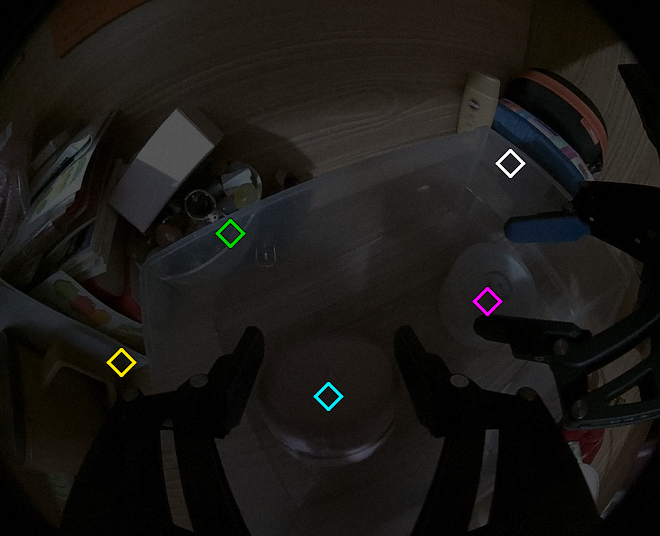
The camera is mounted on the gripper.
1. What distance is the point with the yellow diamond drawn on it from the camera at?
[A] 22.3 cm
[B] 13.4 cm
B
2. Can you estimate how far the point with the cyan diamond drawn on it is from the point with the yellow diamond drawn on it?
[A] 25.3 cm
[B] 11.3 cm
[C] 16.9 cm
C
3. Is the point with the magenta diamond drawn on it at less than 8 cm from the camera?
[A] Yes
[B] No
B
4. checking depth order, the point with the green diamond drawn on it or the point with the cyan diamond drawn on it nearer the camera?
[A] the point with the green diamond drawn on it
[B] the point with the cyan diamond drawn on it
B
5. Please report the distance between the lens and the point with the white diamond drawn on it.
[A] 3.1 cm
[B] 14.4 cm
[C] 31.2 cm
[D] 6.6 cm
B
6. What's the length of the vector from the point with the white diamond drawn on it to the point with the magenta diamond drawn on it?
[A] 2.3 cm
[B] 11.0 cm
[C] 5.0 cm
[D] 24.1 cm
B
